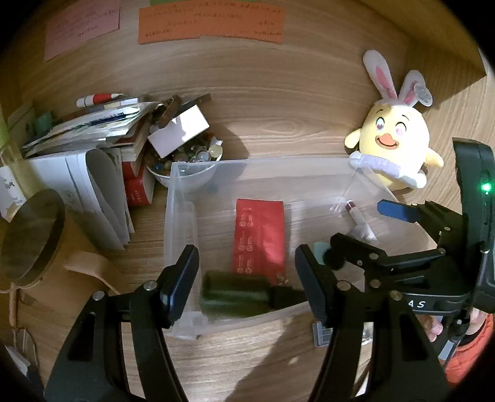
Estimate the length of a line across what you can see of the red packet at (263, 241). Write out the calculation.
True size ≈ 5.3 cm
Edge pixels: (234, 240), (285, 243)
Apparent size = √((285 − 234)² + (243 − 240)²) = 51 px
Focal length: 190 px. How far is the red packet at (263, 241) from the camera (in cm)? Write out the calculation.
Depth = focal length × true size / apparent size = 190 × 5.3 / 51 = 19.7 cm
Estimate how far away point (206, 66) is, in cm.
21.7
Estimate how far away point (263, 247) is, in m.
0.19
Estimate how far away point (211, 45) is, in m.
0.20
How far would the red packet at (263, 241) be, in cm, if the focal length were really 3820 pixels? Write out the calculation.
Depth = focal length × true size / apparent size = 3820 × 5.3 / 51 = 397.0 cm
